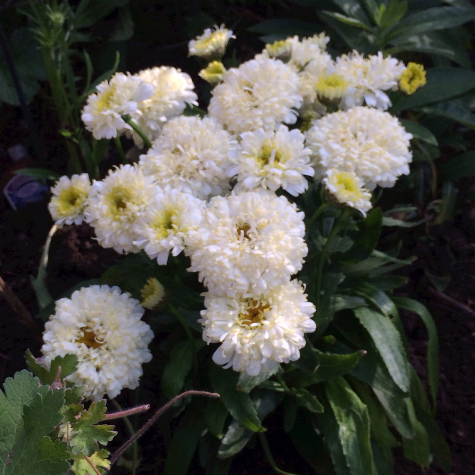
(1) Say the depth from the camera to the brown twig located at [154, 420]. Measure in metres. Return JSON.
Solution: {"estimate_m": 0.430}
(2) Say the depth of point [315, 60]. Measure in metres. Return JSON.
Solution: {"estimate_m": 0.582}
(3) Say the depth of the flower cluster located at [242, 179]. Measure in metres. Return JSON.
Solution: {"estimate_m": 0.488}
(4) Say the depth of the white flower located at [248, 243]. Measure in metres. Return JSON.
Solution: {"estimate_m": 0.445}
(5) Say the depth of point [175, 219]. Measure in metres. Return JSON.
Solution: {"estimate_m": 0.455}
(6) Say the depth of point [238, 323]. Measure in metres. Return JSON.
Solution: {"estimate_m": 0.446}
